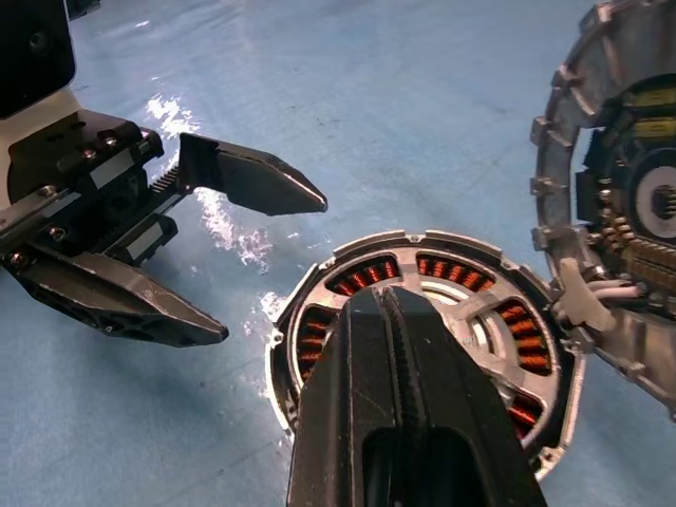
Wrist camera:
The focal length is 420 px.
Operator: What depth would a depth sensor at the camera report for pixel (141, 325)? Roughly is fine.
Robot: Roughly 147 millimeters
Operator: What's the depth of pixel (517, 169) in this frame? Roughly is fine.
Robot: Roughly 231 millimeters
Operator: If you stretched a string from pixel (141, 325) straight to pixel (173, 321), how long would it be? Roughly is fine.
Robot: Roughly 17 millimeters
Operator: Estimate depth: pixel (218, 465). Roughly is fine.
Robot: Roughly 146 millimeters
Operator: At what distance from the camera does pixel (401, 72) appear? Roughly is fine.
Robot: Roughly 325 millimeters
